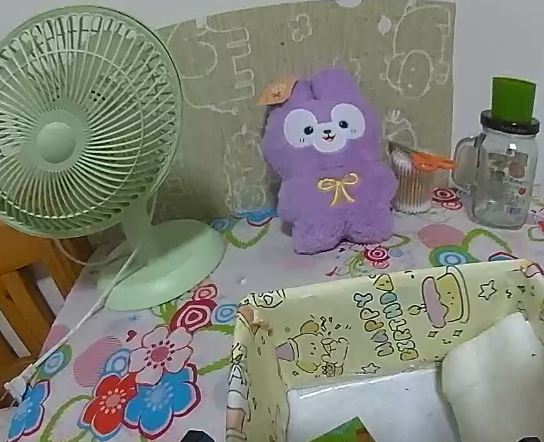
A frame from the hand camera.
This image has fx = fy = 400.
Query: Please identify which of the surface at (154, 172) and the surface at (336, 11) is nearest the camera.
Result: The surface at (154, 172)
Query: I need to know which is nearer the camera, the surface at (332, 222) or the surface at (42, 309).
Result: The surface at (332, 222)
Query: Now find how far the surface at (497, 386) is from the surface at (332, 222). Give it in centimetres.
Result: Around 27 centimetres
Query: Where along the depth axis is the surface at (359, 254), counting from the camera, in centimetres?
Result: Around 44 centimetres
